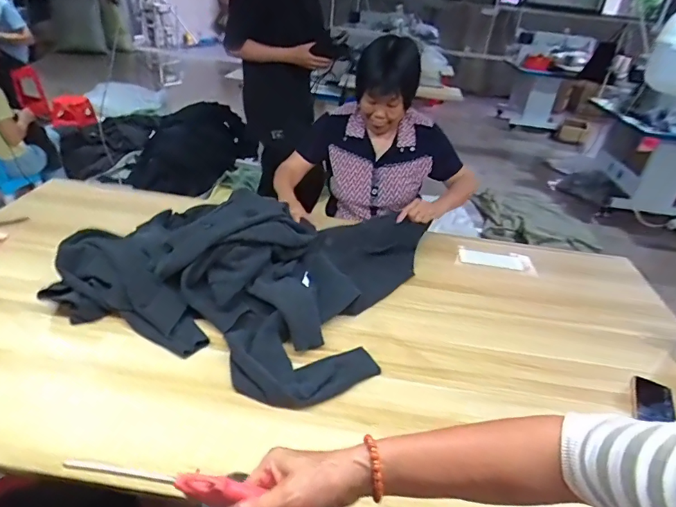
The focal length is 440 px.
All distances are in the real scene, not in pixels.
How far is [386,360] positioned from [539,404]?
32.6cm

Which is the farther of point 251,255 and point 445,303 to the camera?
point 445,303

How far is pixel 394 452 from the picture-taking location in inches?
15.85

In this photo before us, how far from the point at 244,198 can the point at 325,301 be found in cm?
31.9

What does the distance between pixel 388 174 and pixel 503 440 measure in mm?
1153

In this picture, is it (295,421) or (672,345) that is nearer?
(295,421)

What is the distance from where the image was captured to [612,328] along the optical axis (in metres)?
1.154

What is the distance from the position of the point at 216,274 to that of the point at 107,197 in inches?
25.18

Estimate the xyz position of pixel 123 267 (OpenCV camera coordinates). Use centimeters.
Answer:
(-49.1, 3.1, 101.4)

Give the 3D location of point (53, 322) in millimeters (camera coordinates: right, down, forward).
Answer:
(-638, 155, 994)

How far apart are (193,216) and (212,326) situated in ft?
1.476

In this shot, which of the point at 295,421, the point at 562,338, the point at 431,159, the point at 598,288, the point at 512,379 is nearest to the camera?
the point at 295,421

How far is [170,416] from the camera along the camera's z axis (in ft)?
2.624

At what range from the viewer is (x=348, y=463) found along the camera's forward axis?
1.286ft

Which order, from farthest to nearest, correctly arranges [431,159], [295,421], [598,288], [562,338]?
[431,159] > [598,288] > [562,338] > [295,421]

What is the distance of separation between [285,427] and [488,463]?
48.9 centimetres

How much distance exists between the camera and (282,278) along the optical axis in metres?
1.094

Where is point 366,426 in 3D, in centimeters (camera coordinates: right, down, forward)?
(5.4, 32.6, 83.5)

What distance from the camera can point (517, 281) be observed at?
129.3 centimetres

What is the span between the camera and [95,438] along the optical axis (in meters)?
0.739

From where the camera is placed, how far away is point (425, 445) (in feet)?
1.339

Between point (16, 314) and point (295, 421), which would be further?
point (16, 314)

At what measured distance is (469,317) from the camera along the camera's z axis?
1.150 m
